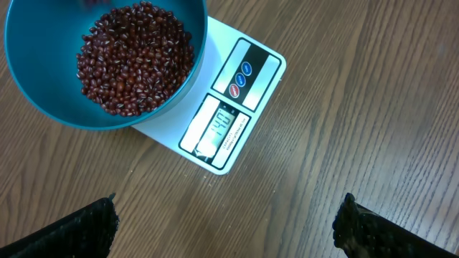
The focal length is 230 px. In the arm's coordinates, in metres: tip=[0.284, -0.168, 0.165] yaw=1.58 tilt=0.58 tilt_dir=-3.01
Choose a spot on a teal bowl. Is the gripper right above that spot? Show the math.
Teal bowl: at (46, 24)
Going straight down, the gripper lands at: (241, 177)
Offset right in the picture ≈ -0.178 m
Offset up in the picture ≈ 0.143 m
Picture right, in the arm's axes = (cos(yaw), sin(yaw)) = (cos(1.58), sin(1.58)) = (-0.009, 1.000)
Picture up, in the arm's axes = (-sin(yaw), cos(yaw)) = (-1.000, -0.009)
Move = offset right × picture right + offset up × picture up = -0.178 × (-0.009, 1.000) + 0.143 × (-1.000, -0.009) = (-0.141, -0.179) m
Target = tip + move = (0.284, -0.168) + (-0.141, -0.179) = (0.143, -0.347) m
Length of the move = √((-0.141)² + (-0.179)²) = 0.228 m
Lined up (within 0.02 m)? 0.228 ≥ 0.02, so no
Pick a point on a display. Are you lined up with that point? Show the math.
Display: at (222, 121)
Going straight down, the gripper lands at: (241, 177)
Offset right in the picture ≈ -0.019 m
Offset up in the picture ≈ 0.061 m
Picture right, in the arm's axes = (cos(yaw), sin(yaw)) = (cos(1.58), sin(1.58)) = (-0.009, 1.000)
Picture up, in the arm's axes = (-sin(yaw), cos(yaw)) = (-1.000, -0.009)
Move = offset right × picture right + offset up × picture up = -0.019 × (-0.009, 1.000) + 0.061 × (-1.000, -0.009) = (-0.061, -0.020) m
Target = tip + move = (0.284, -0.168) + (-0.061, -0.020) = (0.223, -0.188) m
Length of the move = √((-0.061)² + (-0.020)²) = 0.064 m
Lined up (within 0.02 m)? 0.064 ≥ 0.02, so no
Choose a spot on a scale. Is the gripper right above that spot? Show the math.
Scale: at (203, 128)
Going straight down, the gripper lands at: (241, 177)
Offset right in the picture ≈ -0.041 m
Offset up in the picture ≈ 0.052 m
Picture right, in the arm's axes = (cos(yaw), sin(yaw)) = (cos(1.58), sin(1.58)) = (-0.009, 1.000)
Picture up, in the arm's axes = (-sin(yaw), cos(yaw)) = (-1.000, -0.009)
Move = offset right × picture right + offset up × picture up = -0.041 × (-0.009, 1.000) + 0.052 × (-1.000, -0.009) = (-0.052, -0.041) m
Target = tip + move = (0.284, -0.168) + (-0.052, -0.041) = (0.232, -0.209) m
Length of the move = √((-0.052)² + (-0.041)²) = 0.066 m
Lined up (within 0.02 m)? 0.066 ≥ 0.02, so no
